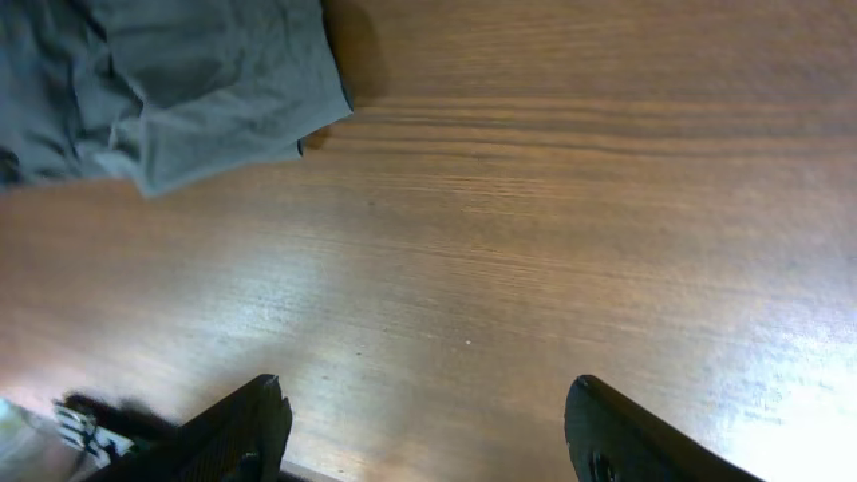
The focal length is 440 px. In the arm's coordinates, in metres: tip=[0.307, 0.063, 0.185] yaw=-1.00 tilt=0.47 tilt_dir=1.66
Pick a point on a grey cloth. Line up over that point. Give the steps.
Grey cloth: at (165, 91)
Where the gripper would land: (554, 235)
Error right in the image ≈ -0.295 m
Error up in the image ≈ 0.093 m
Image right, in the arm's axes = (cos(yaw), sin(yaw)) = (cos(-1.00), sin(-1.00)) = (0.540, -0.841)
Image up, in the arm's axes = (-sin(yaw), cos(yaw)) = (0.841, 0.540)
Move = error right * image right + error up * image up = -0.295 * (0.540, -0.841) + 0.093 * (0.841, 0.540) = (-0.081, 0.298) m
New position = tip + move = (0.307, 0.063) + (-0.081, 0.298) = (0.226, 0.361) m
Distance to move = sqrt((-0.081)^2 + 0.298^2) = 0.309 m
Lined up already (within 0.02 m)? 0.309 >= 0.02, so no
